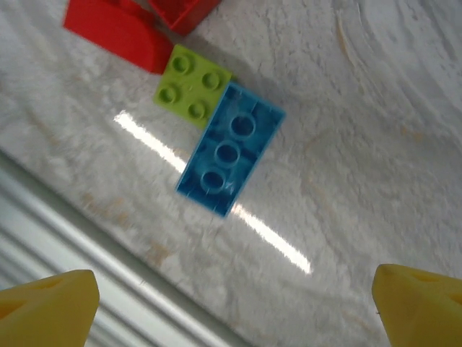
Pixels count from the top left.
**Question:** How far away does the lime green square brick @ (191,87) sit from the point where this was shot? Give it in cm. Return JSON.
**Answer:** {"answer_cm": 13.9}

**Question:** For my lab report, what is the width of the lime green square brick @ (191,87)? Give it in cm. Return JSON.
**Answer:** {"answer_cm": 3.0}

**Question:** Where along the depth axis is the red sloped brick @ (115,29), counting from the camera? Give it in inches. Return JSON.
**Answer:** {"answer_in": 5.0}

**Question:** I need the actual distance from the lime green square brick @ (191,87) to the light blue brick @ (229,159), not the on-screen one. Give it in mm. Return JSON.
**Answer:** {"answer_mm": 40}

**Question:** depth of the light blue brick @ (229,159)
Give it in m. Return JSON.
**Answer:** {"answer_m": 0.144}

